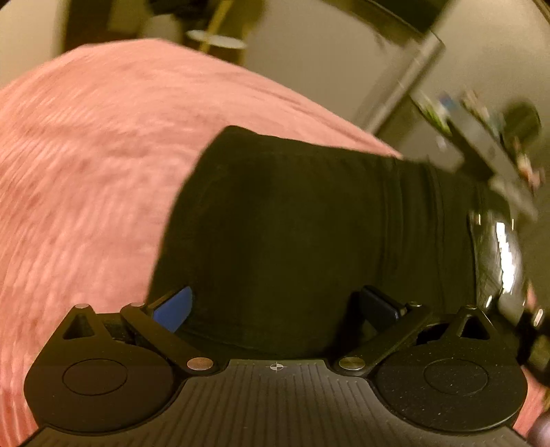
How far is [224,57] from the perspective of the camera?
1.42 meters

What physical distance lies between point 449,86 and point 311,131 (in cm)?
159.8

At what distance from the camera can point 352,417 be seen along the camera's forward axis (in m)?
0.04

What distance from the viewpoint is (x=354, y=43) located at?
1.34 metres

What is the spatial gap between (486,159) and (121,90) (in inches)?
72.10

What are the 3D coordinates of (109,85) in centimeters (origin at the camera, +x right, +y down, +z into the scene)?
(-24.5, -21.0, 27.7)

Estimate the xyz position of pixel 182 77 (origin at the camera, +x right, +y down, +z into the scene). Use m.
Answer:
(-0.156, -0.252, 0.359)

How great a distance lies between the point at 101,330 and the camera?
0.07m

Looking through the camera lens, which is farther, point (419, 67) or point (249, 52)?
point (249, 52)

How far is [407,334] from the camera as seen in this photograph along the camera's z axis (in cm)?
7.2

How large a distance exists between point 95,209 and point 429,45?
168.3cm

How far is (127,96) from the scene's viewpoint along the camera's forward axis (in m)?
0.28

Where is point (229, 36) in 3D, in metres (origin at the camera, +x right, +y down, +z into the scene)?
(-0.316, -1.313, 1.388)

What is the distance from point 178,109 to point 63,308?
27.9 centimetres

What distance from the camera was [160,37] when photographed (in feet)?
3.81

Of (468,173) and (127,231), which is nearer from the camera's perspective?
(127,231)

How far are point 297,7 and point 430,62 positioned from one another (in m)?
0.92

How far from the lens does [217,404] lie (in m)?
0.05

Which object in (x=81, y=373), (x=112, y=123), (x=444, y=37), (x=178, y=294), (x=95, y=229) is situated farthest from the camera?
(x=444, y=37)

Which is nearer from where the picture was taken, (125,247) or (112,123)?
(125,247)

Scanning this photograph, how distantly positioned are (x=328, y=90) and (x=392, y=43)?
1.983 ft

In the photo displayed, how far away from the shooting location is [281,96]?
45.5 centimetres

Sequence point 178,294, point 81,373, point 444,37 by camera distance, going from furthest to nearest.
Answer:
1. point 444,37
2. point 178,294
3. point 81,373
